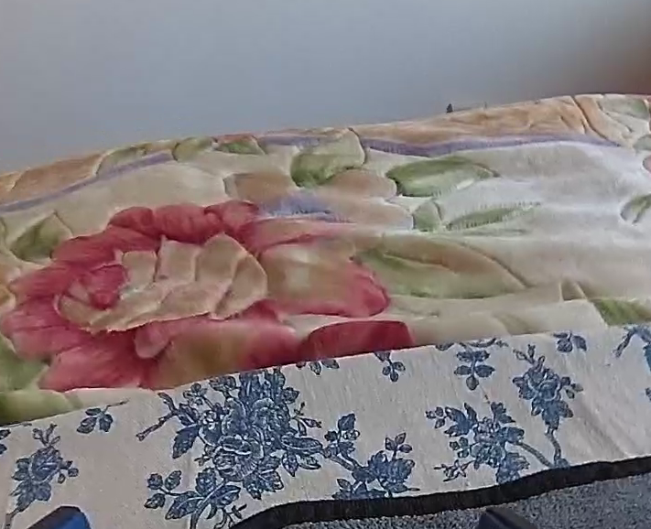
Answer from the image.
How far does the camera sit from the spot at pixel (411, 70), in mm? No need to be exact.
1458

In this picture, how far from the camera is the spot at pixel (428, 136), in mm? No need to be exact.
676

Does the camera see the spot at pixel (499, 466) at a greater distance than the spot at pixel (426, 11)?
No

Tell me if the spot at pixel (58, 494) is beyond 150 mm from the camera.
Yes

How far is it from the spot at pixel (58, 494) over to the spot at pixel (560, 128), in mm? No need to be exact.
622

